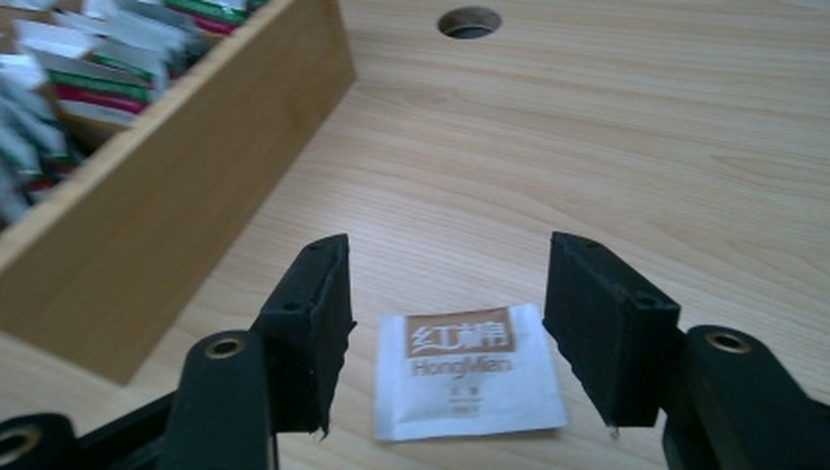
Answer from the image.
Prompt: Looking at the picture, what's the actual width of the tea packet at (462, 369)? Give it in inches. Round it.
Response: 2 inches

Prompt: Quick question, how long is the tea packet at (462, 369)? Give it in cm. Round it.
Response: It measures roughly 7 centimeters.

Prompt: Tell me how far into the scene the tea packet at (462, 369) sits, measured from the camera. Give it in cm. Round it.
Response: About 17 centimeters.

